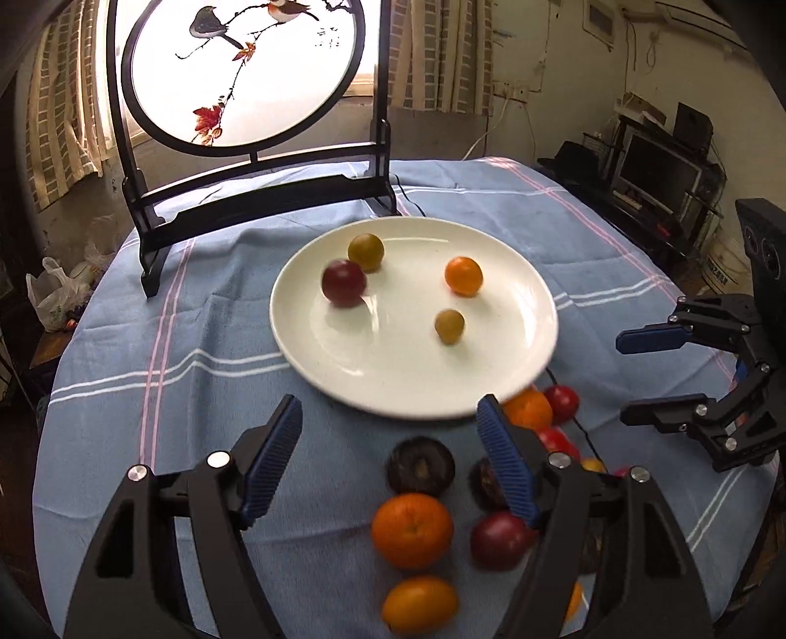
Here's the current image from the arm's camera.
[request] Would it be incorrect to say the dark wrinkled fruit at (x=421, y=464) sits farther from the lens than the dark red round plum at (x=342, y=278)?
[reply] Yes.
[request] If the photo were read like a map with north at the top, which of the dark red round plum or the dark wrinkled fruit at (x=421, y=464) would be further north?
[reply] The dark red round plum.
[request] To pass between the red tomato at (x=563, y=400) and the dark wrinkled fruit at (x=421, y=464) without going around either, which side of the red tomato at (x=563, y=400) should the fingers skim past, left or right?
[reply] Left.
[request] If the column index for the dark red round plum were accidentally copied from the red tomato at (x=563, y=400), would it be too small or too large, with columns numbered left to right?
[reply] Too large.
